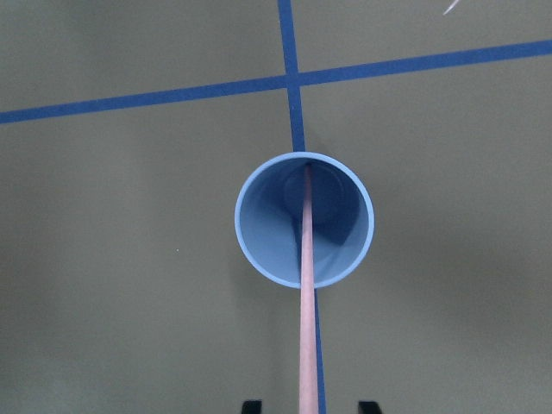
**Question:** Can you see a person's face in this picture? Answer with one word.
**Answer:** No

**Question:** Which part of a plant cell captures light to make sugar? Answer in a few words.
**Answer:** the chloroplast

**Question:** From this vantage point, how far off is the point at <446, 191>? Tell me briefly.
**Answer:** Depth: 31 cm.

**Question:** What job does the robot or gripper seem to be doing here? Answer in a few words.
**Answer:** putting a stick in a cup

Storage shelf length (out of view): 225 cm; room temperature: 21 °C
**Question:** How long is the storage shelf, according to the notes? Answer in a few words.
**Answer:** 225 cm

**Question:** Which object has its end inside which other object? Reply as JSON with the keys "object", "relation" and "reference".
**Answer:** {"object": "stick", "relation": "in", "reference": "blue cup"}

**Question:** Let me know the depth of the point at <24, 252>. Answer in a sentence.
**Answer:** The camera is 38 cm from the point at <24, 252>.

